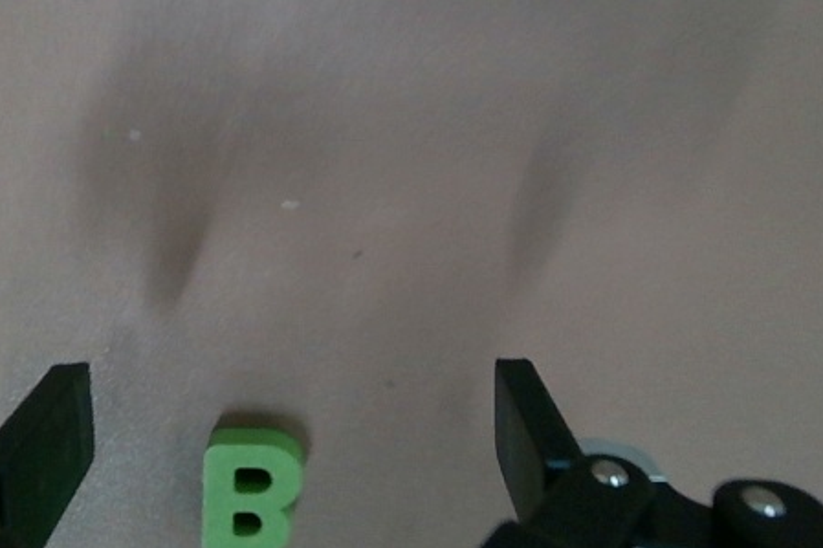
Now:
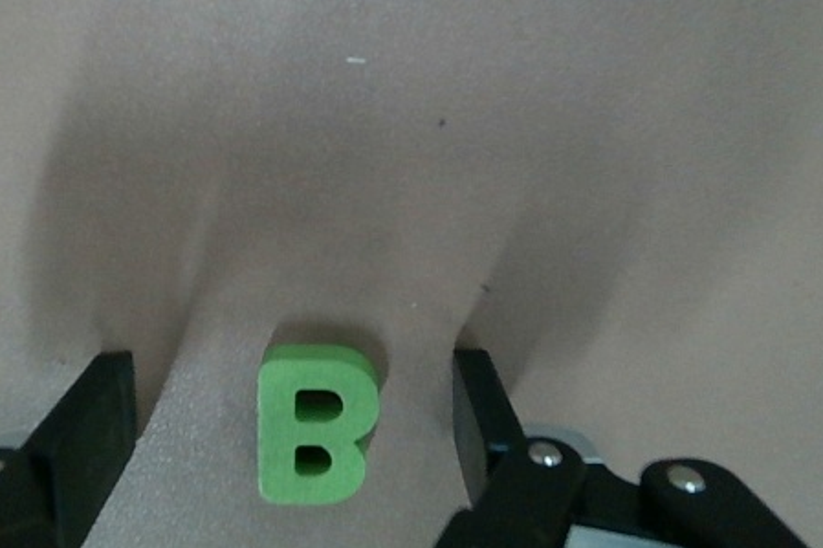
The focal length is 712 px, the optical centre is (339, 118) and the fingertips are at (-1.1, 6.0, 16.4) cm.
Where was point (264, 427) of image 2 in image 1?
[208, 498]
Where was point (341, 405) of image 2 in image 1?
[271, 480]
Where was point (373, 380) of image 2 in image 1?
[297, 460]
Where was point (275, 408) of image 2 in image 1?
[217, 483]
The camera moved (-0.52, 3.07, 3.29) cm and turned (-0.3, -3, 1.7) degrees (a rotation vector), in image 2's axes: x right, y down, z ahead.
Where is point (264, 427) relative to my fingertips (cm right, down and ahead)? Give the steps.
Match in image 1: (208, 498)
Lens distortion: small
Corrected for the turn = (208, 498) rotated by (0.3, 3, -1.7) degrees = (258, 493)
Parallax in y = 493 - 427 = 66 px
Pixels from centre = 493 - 118 = 375 px
Depth = (focal length · move down - pixels from centre · move ahead) / parallax = (712 · 3.07 - 375 · 3.29) / 66 = (2185.84 - 1233.75) / 66 = 952.09 / 66 = 14.4 cm
Right of the camera = (x - centre x) · depth / focal length = (264 - 339) · 14.4 / 712 = -1.5 cm
Down from the camera = (y - centre y) · depth / focal length = (427 - 118) · 14.4 / 712 = 6.2 cm
Offset = (right, down, depth) - fingertips = (-1.5, 6.2, 14.4) - (-1.1, 6.0, 16.4) = (-0.4, 0.2, -2.0) cm
Between the fingers? yes
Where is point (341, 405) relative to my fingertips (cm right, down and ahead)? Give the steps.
Match in image 1: (271, 480)
Lens distortion: small
Corrected for the turn = (271, 480) rotated by (0.3, 3, -1.7) degrees = (319, 475)
Parallax in y = 475 - 405 = 70 px
Pixels from centre = 475 - 118 = 357 px
Depth = (focal length · move down - pixels from centre · move ahead) / parallax = (712 · 3.07 - 357 · 3.29) / 70 = (2185.84 - 1174.53) / 70 = 1011.31 / 70 = 14.4 cm
Right of the camera = (x - centre x) · depth / focal length = (341 - 339) · 14.4 / 712 = 0.0 cm
Down from the camera = (y - centre y) · depth / focal length = (405 - 118) · 14.4 / 712 = 5.8 cm
Offset = (right, down, depth) - fingertips = (0.0, 5.8, 14.4) - (-1.1, 6.0, 16.4) = (1.1, -0.2, -2.0) cm
Between the fingers? yes
